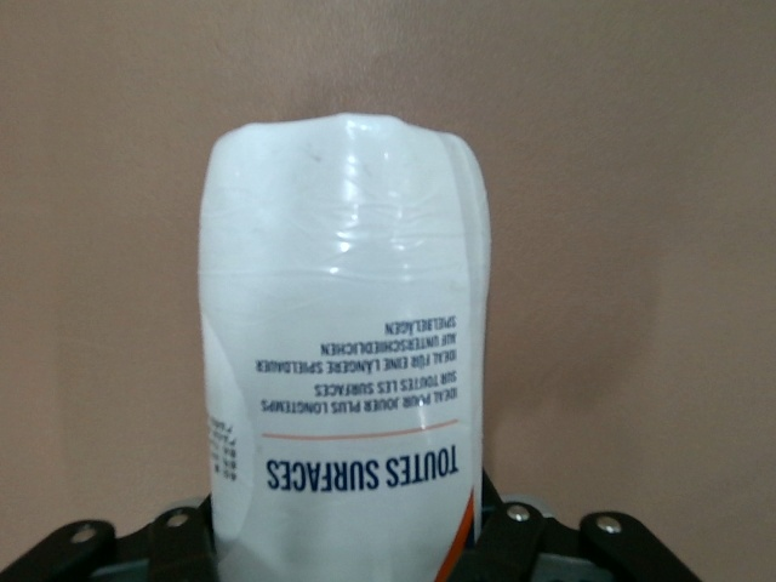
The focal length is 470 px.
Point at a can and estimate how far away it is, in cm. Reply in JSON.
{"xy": [347, 329], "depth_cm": 9.1}
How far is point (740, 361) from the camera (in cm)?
16.5
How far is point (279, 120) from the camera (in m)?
0.17
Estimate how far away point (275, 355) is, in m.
0.09
